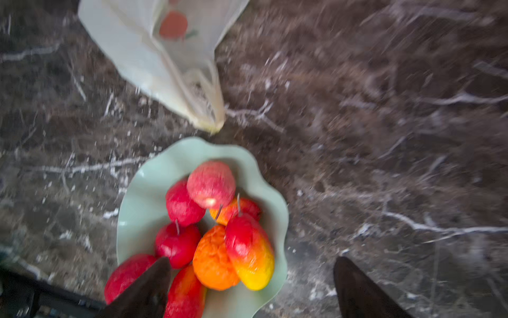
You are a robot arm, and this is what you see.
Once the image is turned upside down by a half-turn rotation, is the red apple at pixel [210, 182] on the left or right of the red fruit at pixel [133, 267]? left
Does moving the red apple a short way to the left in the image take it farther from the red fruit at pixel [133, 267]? no
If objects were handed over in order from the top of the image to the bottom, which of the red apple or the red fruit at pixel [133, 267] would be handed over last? the red fruit
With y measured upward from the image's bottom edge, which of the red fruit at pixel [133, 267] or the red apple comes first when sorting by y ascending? the red fruit
